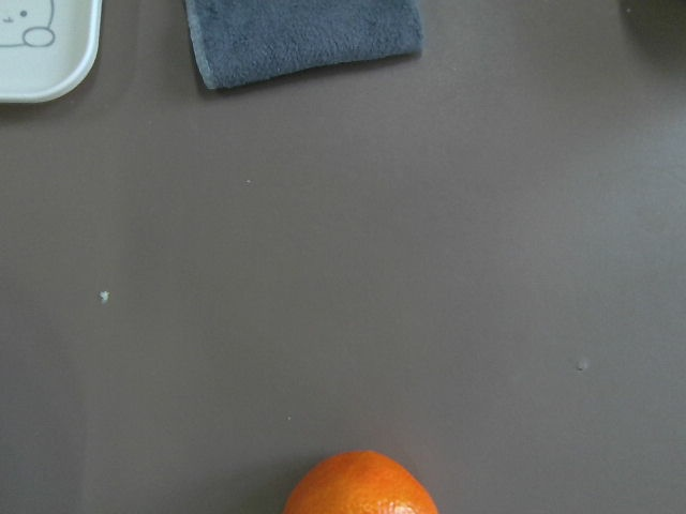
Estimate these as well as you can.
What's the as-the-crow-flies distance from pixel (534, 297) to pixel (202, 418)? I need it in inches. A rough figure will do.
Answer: 7 inches
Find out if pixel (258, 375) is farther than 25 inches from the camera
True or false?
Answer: False
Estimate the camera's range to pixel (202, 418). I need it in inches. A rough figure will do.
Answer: 10 inches
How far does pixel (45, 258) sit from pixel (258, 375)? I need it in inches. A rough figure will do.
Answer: 5 inches
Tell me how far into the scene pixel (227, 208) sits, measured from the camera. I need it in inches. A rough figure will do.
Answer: 11 inches
